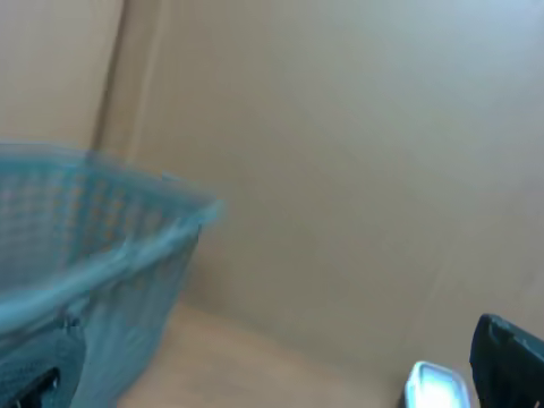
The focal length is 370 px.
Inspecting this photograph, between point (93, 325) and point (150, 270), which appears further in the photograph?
point (150, 270)

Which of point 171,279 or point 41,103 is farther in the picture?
point 41,103

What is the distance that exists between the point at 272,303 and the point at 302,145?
1.051 feet

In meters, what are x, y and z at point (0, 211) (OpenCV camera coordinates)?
(-0.355, 0.010, 0.477)

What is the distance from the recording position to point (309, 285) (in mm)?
722

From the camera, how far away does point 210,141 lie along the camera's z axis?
738 millimetres

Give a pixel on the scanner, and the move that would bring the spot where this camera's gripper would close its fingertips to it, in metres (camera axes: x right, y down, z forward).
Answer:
(439,384), offset (0.283, 0.271, 0.520)

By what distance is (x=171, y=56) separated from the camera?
29.08 inches

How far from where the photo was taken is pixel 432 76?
622 mm

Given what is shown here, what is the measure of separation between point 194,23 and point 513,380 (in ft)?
2.560

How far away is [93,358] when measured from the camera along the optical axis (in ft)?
1.088

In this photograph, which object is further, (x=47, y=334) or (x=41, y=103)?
(x=41, y=103)

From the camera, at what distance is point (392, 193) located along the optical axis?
2.173ft

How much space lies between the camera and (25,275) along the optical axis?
0.555 meters

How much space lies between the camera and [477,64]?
603 millimetres

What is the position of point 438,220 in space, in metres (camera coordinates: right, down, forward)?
(0.293, 0.029, 0.649)

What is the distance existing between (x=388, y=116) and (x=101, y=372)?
57.2cm

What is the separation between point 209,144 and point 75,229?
0.290 meters
